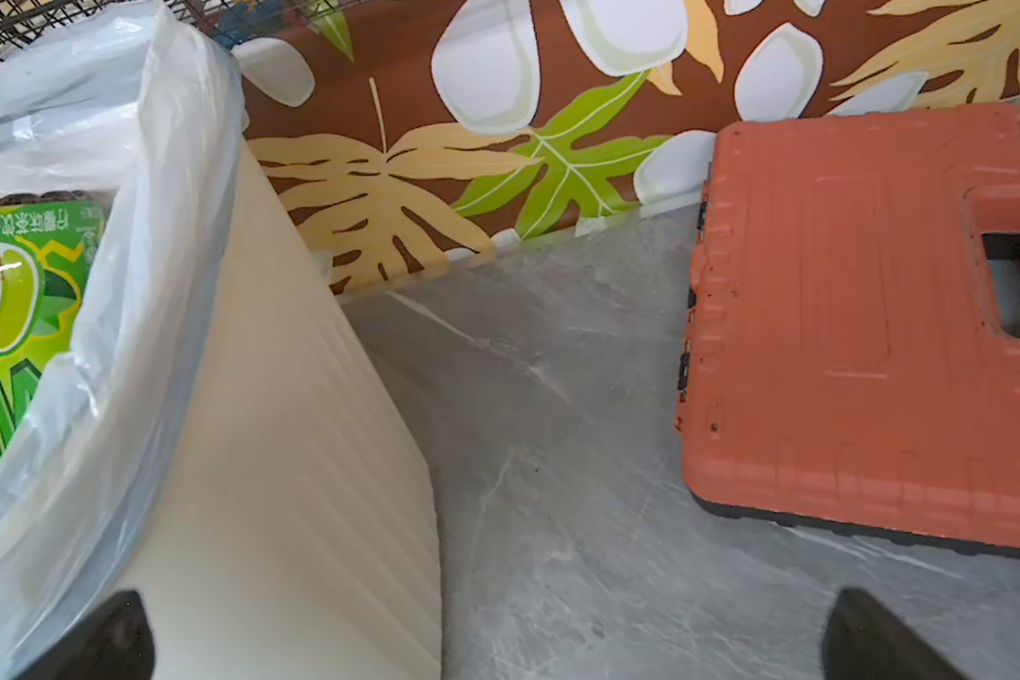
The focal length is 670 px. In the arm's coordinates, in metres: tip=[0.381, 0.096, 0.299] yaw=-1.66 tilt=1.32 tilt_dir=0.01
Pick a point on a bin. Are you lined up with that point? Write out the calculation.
Bin: at (291, 479)
Going straight down, the gripper lands: below the image
Error right in the image ≈ -0.107 m
Error up in the image ≈ 0.091 m
Image right, in the arm's axes = (cos(yaw), sin(yaw)) = (cos(-1.66), sin(-1.66)) = (-0.089, -0.996)
Image up, in the arm's axes = (-sin(yaw), cos(yaw)) = (0.996, -0.089)
Move = error right * image right + error up * image up = -0.107 * (-0.089, -0.996) + 0.091 * (0.996, -0.089) = (0.100, 0.098) m
Goal = tip + move = (0.381, 0.096) + (0.100, 0.098) = (0.481, 0.194) m
Distance to move = sqrt(0.100^2 + 0.098^2) = 0.140 m
Lined up (within 0.02 m)? 0.140 >= 0.02, so no
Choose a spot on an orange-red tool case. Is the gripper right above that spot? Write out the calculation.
Orange-red tool case: at (889, 345)
Going straight down, the gripper lands: below the image
Error right in the image ≈ 0.143 m
Error up in the image ≈ 0.194 m
Image right, in the arm's axes = (cos(yaw), sin(yaw)) = (cos(-1.66), sin(-1.66)) = (-0.089, -0.996)
Image up, in the arm's axes = (-sin(yaw), cos(yaw)) = (0.996, -0.089)
Move = error right * image right + error up * image up = 0.143 * (-0.089, -0.996) + 0.194 * (0.996, -0.089) = (0.180, -0.160) m
Goal = tip + move = (0.381, 0.096) + (0.180, -0.160) = (0.561, -0.064) m
Distance to move = sqrt(0.180^2 + (-0.160)^2) = 0.241 m
Lined up (within 0.02 m)? 0.241 >= 0.02, so no
